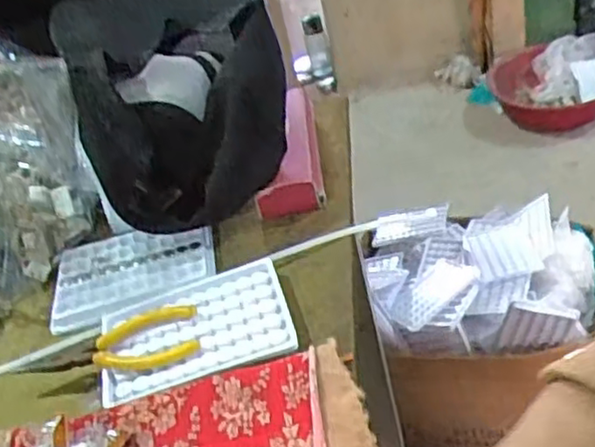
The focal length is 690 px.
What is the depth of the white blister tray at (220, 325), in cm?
47.8
